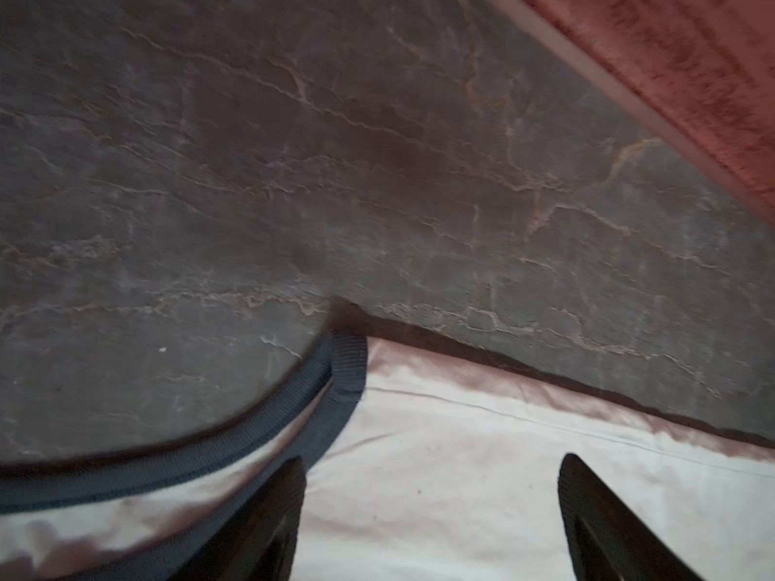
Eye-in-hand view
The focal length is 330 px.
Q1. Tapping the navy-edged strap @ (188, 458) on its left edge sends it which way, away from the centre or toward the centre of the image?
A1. toward the centre

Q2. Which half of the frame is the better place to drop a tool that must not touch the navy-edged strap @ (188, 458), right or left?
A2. right

